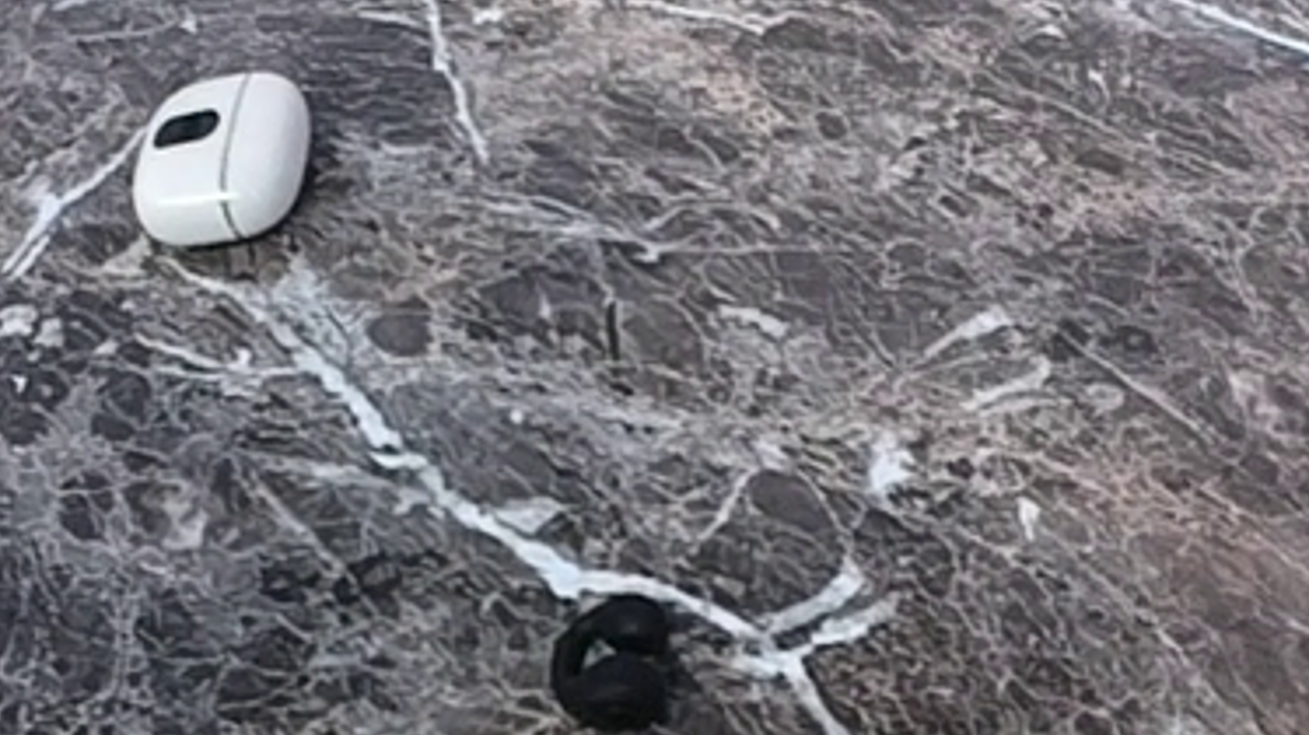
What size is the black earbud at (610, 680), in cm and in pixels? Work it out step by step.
Actual size: about 2.5 cm
Edges: (610, 600), (610, 729)
Size in the image = 729 - 600 = 129 px
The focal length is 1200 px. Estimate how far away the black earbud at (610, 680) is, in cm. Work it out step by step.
Depth = focal length * actual size / size in the image = 1200 * 2.5 / 129 = 23.3 cm
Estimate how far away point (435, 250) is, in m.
0.288
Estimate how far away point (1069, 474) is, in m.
0.229
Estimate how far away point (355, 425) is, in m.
0.265
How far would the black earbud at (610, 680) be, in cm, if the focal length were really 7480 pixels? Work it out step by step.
Depth = focal length * actual size / size in the image = 7480 * 2.5 / 129 = 145.0 cm
